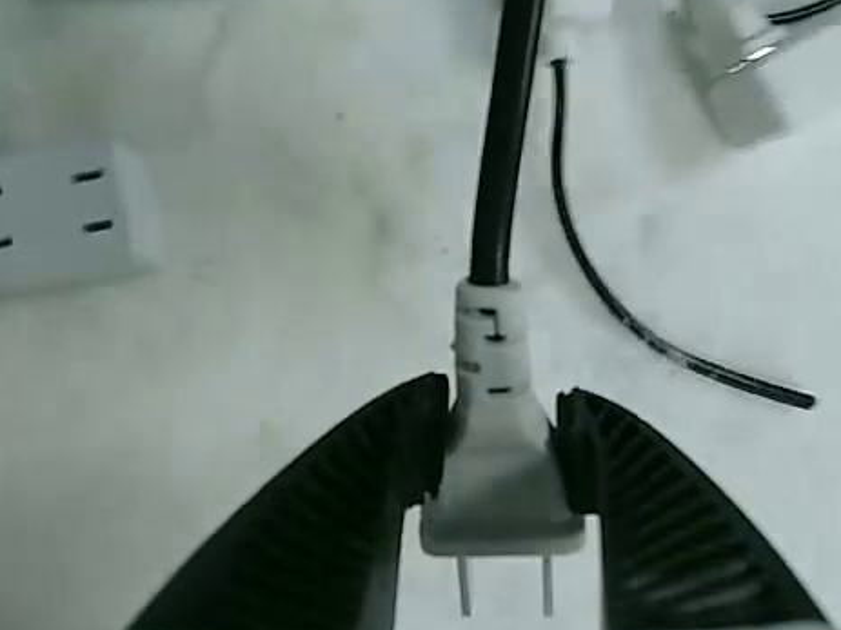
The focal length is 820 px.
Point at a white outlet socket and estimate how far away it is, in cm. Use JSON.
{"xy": [49, 215], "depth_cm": 20.1}
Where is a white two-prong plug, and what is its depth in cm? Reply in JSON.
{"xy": [502, 492], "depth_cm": 12.1}
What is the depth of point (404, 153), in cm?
21.7
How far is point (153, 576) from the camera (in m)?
0.20
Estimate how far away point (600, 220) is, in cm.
22.3
